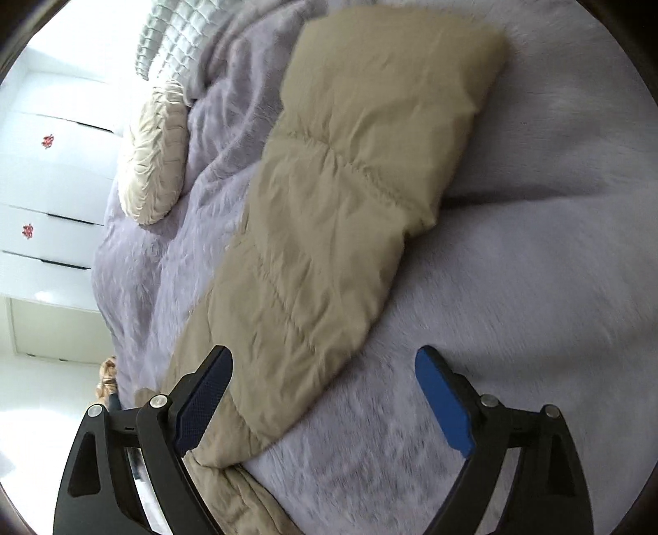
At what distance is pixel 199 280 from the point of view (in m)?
0.347

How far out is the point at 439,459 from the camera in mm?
93

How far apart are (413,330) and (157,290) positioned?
2.032ft

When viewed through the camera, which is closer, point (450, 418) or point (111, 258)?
point (450, 418)

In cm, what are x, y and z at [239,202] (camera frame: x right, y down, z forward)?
(-11.1, -8.2, 29.7)

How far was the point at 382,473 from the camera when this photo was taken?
110 mm

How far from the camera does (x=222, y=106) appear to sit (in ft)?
0.965

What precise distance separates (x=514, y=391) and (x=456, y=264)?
0.068 m

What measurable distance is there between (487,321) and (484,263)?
2.6 centimetres

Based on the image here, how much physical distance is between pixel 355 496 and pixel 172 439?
0.437ft

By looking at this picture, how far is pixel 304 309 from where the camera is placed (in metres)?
0.164

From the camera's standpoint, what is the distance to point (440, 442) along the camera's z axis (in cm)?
9.6

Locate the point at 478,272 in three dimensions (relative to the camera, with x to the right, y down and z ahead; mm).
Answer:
(69, 1, 103)

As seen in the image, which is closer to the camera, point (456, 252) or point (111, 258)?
point (456, 252)

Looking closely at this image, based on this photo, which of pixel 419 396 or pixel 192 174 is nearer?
pixel 419 396

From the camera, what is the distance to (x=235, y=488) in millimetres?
182

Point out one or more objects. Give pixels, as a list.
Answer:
- outstretched sleeve (350,197)

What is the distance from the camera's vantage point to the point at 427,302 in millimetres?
122
